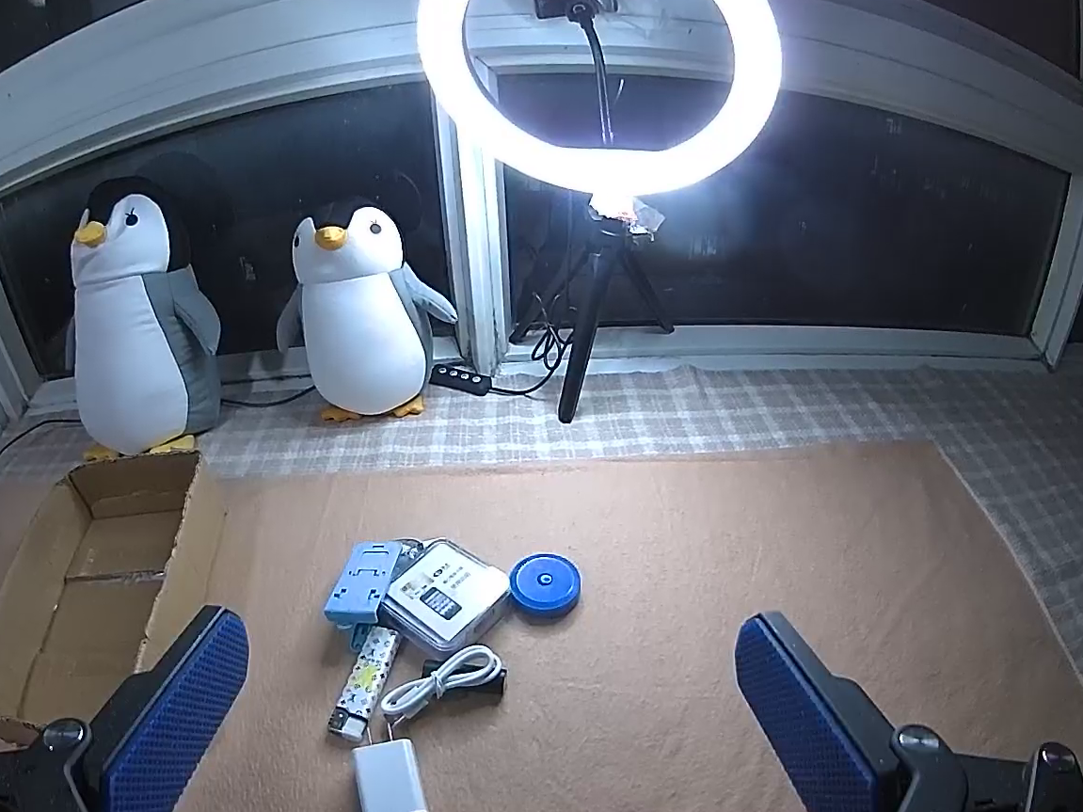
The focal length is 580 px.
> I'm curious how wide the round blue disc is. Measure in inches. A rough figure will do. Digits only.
2
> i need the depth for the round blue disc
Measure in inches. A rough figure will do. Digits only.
15
